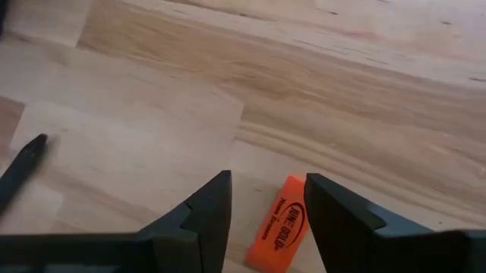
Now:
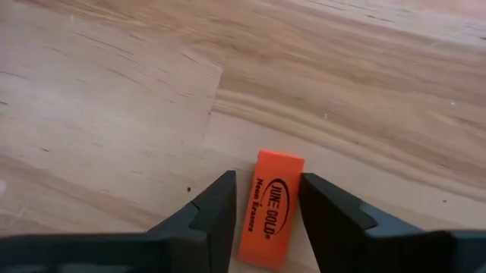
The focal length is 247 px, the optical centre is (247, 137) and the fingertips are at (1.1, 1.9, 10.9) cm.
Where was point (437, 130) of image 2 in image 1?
[431, 158]
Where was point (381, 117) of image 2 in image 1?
[381, 146]
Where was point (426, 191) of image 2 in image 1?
[424, 213]
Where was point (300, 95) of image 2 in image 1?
[310, 127]
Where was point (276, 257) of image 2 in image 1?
[282, 267]
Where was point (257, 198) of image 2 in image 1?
[277, 213]
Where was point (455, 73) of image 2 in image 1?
[445, 109]
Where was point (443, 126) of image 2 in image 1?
[436, 154]
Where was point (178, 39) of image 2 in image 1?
[206, 78]
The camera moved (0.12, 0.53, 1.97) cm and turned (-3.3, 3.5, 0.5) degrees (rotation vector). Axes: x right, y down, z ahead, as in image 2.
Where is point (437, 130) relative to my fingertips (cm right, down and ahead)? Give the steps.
Match in image 1: (431, 158)
Lens distortion: small
Corrected for the turn = (431, 158) rotated by (3.3, -3.5, -0.5) degrees = (408, 142)
Shift in x = 408 - 437 = -29 px
Pixels from centre = 408 - 247 = 161 px
Depth = (focal length * move right - pixels from centre * move ahead) / shift = (247 * 0.12 - 161 * 1.97) / (-29) = (29.64 - 317.17) / (-29) = -287.53 / (-29) = 9.9 cm
Right of the camera = (x - centre x) * depth / focal length = (437 - 247) * 9.9 / 247 = 7.6 cm
Down from the camera = (y - centre y) * depth / focal length = (130 - 137) * 9.9 / 247 = -0.3 cm
From the fingertips = (right, down, depth) - fingertips = (7.6, -0.3, 9.9) - (1.1, 1.9, 10.9) = (6.5, -2.2, -1.0) cm
Between the fingers? no
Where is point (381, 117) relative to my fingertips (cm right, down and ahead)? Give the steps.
Match in image 1: (381, 146)
Lens distortion: small
Corrected for the turn = (381, 146) rotated by (3.3, -3.5, -0.5) degrees = (362, 131)
Shift in x = 362 - 381 = -19 px
Pixels from centre = 362 - 247 = 115 px
Depth = (focal length * move right - pixels from centre * move ahead) / shift = (247 * 0.12 - 115 * 1.97) / (-19) = (29.64 - 226.55) / (-19) = -196.91 / (-19) = 10.4 cm
Right of the camera = (x - centre x) * depth / focal length = (381 - 247) * 10.4 / 247 = 5.6 cm
Down from the camera = (y - centre y) * depth / focal length = (117 - 137) * 10.4 / 247 = -0.8 cm
From the fingertips = (right, down, depth) - fingertips = (5.6, -0.8, 10.4) - (1.1, 1.9, 10.9) = (4.5, -2.7, -0.5) cm
Between the fingers? no
